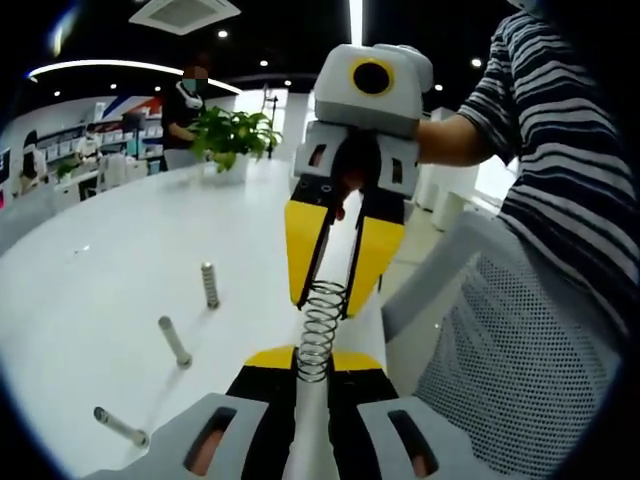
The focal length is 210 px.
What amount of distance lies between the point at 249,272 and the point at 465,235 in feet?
0.940

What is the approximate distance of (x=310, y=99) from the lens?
12.913ft

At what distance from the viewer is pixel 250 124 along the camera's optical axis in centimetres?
68.5

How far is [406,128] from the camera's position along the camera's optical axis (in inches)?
4.96

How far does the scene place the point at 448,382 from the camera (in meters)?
0.148

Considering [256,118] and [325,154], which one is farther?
[256,118]

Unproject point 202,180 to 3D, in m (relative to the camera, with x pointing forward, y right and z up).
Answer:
(0.768, -0.485, 0.284)

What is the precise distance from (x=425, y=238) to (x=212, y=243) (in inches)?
117.01

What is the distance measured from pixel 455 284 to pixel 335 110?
0.215 metres

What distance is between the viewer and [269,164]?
4.900 ft

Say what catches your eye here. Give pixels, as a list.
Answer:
- spring [321, 325]

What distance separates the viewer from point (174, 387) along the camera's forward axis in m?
0.122

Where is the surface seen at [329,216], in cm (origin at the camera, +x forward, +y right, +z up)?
(10.7, 0.6, 1.6)

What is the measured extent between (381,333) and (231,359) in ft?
0.538

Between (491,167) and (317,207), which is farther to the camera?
(491,167)

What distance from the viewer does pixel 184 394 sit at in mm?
120

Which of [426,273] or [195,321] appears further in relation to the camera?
[426,273]

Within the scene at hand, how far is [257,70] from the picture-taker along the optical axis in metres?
3.306
